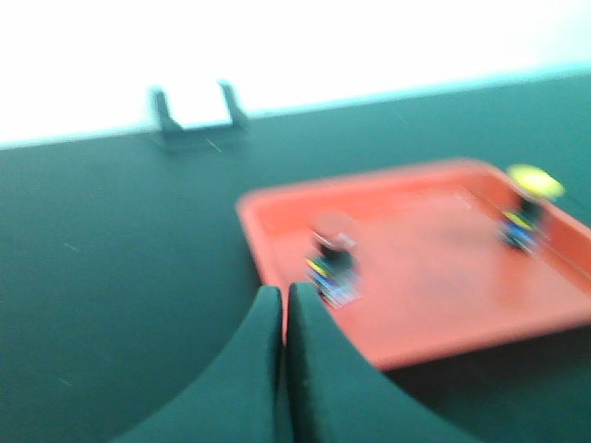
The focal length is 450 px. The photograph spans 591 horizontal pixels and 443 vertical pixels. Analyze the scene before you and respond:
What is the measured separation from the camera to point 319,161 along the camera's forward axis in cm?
69.6

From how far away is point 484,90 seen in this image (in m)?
0.97

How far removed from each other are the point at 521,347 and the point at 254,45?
2.121ft

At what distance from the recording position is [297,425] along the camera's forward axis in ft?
0.32

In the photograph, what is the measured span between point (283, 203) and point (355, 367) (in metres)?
0.46

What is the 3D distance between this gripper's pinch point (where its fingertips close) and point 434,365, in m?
0.28

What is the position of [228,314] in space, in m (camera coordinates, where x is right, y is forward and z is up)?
(-0.053, 0.414, -0.102)

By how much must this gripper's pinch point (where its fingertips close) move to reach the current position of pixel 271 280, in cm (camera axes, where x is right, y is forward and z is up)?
(-1.4, 28.2, -3.9)

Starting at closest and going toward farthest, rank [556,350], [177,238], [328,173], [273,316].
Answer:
[273,316] → [556,350] → [177,238] → [328,173]

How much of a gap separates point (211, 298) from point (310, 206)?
6.77 inches

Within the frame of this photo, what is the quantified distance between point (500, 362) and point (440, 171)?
0.917 feet

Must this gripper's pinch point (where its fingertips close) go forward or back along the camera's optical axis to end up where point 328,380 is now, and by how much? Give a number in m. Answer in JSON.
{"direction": "back", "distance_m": 0.046}

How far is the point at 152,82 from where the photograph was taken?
79.4 cm

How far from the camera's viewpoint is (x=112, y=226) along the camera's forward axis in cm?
54.9

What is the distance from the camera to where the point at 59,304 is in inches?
16.98

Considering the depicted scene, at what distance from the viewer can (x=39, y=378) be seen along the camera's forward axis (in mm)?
356

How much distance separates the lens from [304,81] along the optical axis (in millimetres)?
879

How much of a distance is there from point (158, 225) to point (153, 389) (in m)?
0.24

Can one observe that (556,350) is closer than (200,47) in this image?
Yes

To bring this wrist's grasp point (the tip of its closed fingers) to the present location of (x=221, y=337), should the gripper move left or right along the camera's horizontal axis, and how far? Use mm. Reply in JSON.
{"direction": "left", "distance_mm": 56}

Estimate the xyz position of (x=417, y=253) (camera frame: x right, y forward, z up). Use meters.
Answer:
(0.138, 0.480, -0.054)

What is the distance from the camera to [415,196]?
22.55 inches

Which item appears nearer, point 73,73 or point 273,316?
point 273,316

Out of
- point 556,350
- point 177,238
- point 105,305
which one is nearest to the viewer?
point 556,350

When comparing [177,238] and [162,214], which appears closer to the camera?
[177,238]

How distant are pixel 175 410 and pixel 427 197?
1.797ft

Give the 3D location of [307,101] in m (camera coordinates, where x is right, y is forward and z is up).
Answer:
(0.040, 0.901, 0.198)
